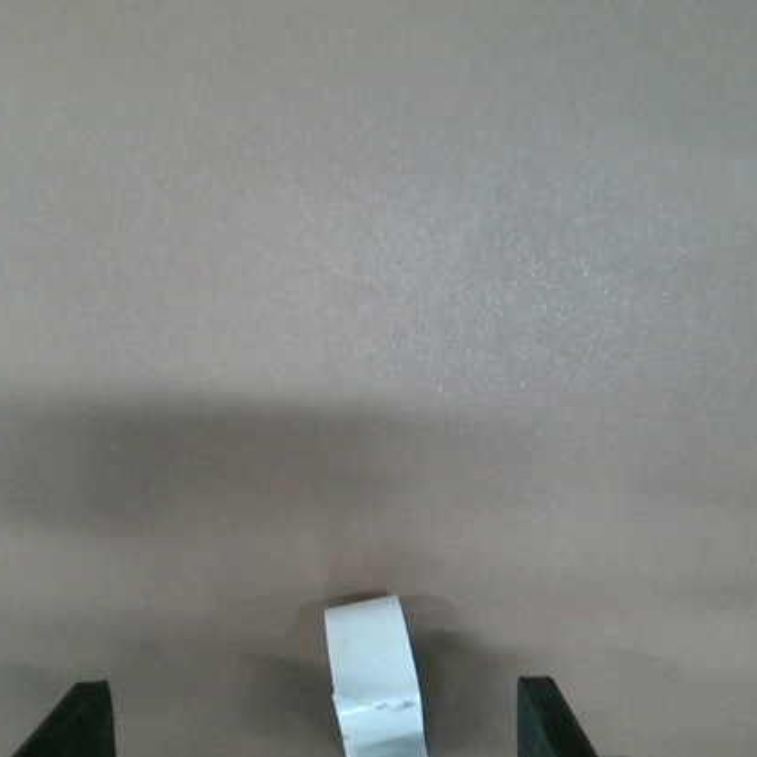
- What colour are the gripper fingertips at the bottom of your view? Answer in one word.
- Black
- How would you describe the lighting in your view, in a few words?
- Dim, with soft shadows
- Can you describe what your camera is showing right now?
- A white, curved object like a roll of tape or a strip sits on a plain greyish-brown surface between two dark gripper fingertips.
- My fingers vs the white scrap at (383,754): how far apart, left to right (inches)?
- right: 0.6 inches
